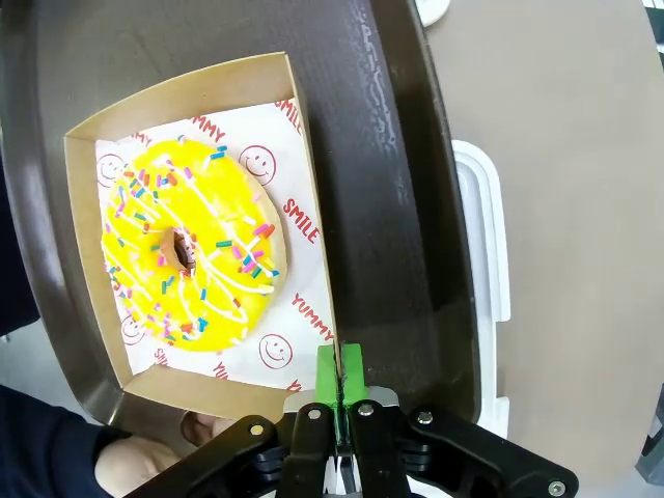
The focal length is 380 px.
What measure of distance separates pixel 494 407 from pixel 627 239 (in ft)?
0.787

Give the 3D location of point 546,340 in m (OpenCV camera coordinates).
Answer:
(0.239, 0.097, 0.364)

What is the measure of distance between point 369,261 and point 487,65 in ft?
0.876

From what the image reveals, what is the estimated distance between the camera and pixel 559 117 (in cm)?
30.8

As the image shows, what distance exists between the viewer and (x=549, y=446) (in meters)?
0.394

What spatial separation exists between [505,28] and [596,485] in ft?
2.099

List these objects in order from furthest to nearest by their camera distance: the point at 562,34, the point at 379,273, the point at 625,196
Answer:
1. the point at 625,196
2. the point at 562,34
3. the point at 379,273

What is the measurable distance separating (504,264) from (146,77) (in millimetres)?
327

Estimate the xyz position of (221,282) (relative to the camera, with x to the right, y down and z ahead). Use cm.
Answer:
(-4.8, 1.3, 16.0)

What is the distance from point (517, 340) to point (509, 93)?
10.19 inches

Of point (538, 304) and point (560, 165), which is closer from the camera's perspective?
point (560, 165)

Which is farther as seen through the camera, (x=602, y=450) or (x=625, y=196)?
(x=602, y=450)

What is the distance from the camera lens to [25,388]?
7.058 feet

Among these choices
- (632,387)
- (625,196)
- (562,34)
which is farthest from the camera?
(632,387)

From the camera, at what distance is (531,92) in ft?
1.010

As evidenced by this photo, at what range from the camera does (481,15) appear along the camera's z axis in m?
0.297

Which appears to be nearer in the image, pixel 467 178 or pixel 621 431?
pixel 467 178

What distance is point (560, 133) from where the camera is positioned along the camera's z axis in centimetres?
31.1

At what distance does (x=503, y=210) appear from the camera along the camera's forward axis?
0.342m

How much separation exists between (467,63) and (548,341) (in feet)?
1.007

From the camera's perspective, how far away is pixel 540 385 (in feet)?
1.237

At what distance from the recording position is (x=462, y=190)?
33.1 centimetres

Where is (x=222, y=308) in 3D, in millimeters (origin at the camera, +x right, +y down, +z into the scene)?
(-50, 25, 166)
